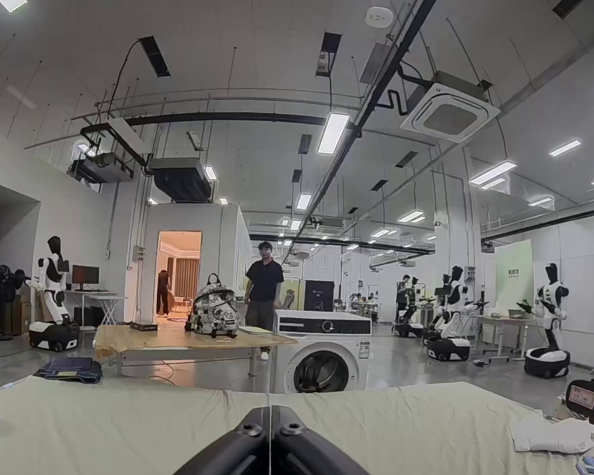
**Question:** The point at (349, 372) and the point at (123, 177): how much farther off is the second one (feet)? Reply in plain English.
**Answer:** The range offset of the point at (123, 177) beyond the point at (349, 372) is 12.7 feet.

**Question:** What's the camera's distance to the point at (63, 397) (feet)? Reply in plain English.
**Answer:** Seen from the camera, the point at (63, 397) lies at a depth of 1.8 feet.

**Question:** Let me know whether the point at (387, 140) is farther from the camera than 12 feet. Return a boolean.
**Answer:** True

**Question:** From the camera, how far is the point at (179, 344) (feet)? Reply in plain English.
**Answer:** The estimated depth of the point at (179, 344) from the camera is 3.5 feet.

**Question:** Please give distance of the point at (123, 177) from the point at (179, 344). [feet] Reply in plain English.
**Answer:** A straight line from the point at (123, 177) to the point at (179, 344) would be 19.2 feet long.

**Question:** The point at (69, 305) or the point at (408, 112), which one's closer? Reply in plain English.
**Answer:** Comparing how far the point at (408, 112) and the point at (69, 305) are from the camera, the nearer is the point at (408, 112).

